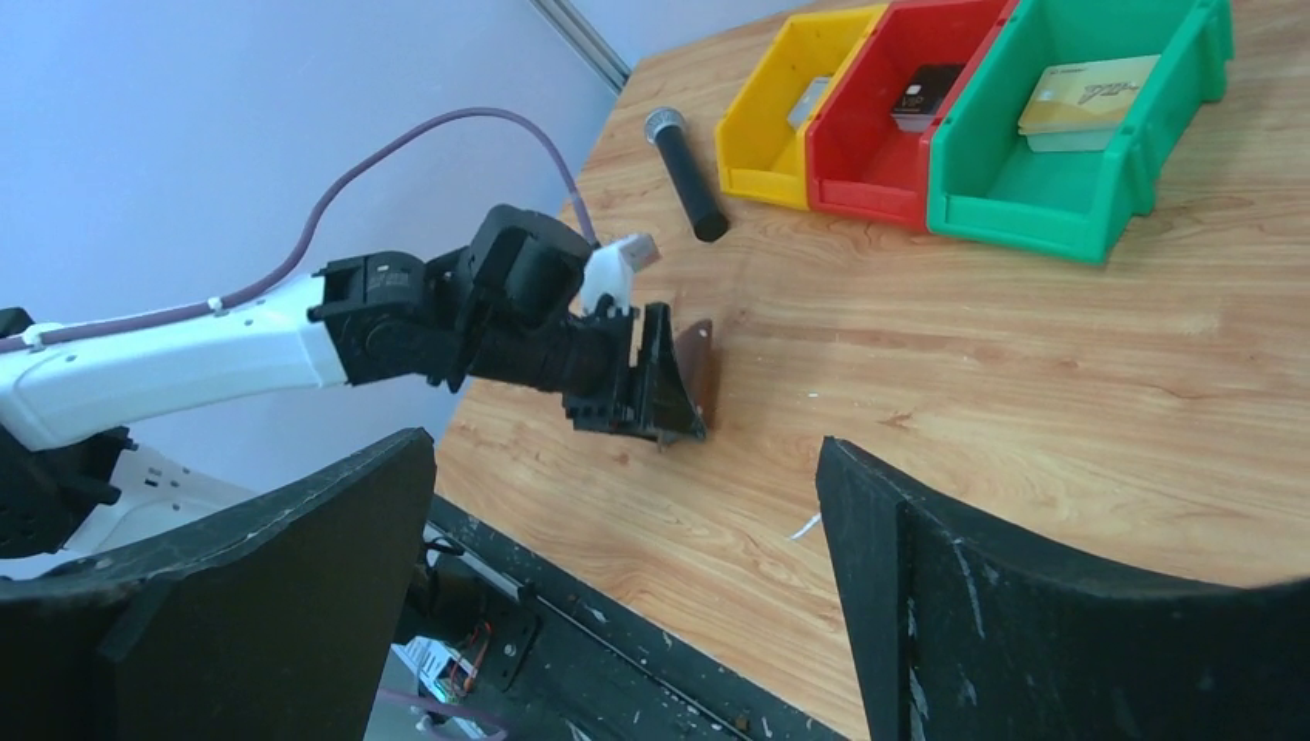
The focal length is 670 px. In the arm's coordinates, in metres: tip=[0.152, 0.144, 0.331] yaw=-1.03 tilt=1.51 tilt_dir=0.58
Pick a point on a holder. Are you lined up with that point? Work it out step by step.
Holder: pixel (699, 371)
Going straight down, the gripper lands at: (1014, 673)
Gap right in the image ~ -0.183 m
Gap up in the image ~ 0.272 m
Image right, in the arm's axes = (cos(yaw), sin(yaw)) = (cos(-1.03), sin(-1.03)) = (0.515, -0.857)
Image up, in the arm's axes = (-sin(yaw), cos(yaw)) = (0.857, 0.515)
Move = gap right * image right + gap up * image up = -0.183 * (0.515, -0.857) + 0.272 * (0.857, 0.515) = (0.139, 0.297) m
Target = tip + move = (0.152, 0.144) + (0.139, 0.297) = (0.291, 0.441) m
Length of the move = sqrt(0.139**2 + 0.297**2) = 0.328 m
Lined up (within 0.02 m)? 0.328 >= 0.02, so no
